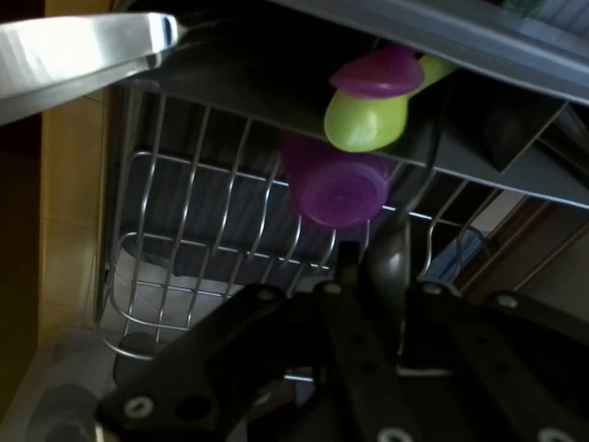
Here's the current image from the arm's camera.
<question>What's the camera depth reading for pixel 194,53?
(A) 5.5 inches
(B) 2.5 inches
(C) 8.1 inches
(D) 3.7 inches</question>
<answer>C</answer>
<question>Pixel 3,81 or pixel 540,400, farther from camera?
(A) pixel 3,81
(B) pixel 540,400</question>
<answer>A</answer>
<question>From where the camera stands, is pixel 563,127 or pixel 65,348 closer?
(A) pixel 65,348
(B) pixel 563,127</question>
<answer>B</answer>
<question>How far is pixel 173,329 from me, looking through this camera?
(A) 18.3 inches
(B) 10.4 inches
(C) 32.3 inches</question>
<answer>A</answer>
